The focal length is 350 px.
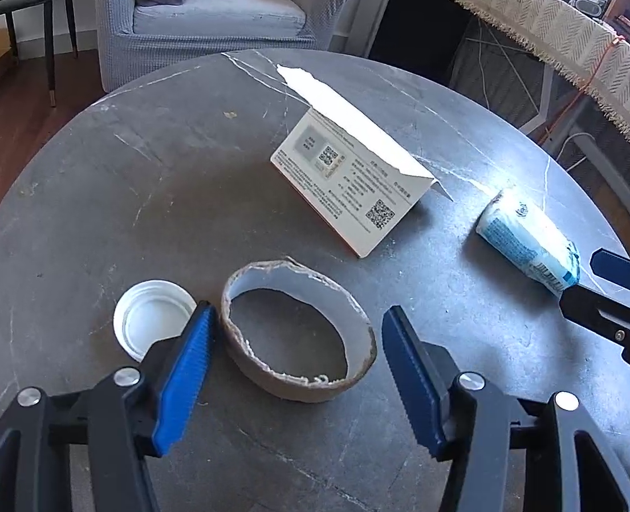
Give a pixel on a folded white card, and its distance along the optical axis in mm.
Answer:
(351, 181), 160 mm

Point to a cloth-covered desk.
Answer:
(585, 38)

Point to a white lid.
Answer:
(154, 320)

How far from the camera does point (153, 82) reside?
201 millimetres

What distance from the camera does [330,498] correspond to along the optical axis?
99 mm

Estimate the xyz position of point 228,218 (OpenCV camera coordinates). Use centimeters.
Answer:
(-3.9, -1.7, 15.5)

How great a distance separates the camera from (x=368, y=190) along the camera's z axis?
6.16 inches

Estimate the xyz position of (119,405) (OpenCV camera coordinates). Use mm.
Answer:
(-42, 34, 64)

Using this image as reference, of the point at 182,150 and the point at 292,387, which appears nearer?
the point at 292,387

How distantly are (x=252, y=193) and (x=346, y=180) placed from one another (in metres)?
0.05

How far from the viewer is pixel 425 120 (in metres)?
0.26

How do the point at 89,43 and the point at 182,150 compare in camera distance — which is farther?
the point at 89,43

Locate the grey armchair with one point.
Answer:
(220, 15)

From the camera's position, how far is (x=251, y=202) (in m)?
0.16

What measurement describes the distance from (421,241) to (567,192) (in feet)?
0.70

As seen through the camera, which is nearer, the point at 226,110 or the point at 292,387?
the point at 292,387

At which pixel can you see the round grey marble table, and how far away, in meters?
(100, 198), 0.140 meters

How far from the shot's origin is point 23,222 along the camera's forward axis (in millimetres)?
120

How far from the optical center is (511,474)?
115 millimetres

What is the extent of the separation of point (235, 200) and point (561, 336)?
19.8 cm

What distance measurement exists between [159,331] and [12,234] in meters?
0.09

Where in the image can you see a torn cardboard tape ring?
(357,329)

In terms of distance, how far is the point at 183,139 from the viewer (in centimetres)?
17.5
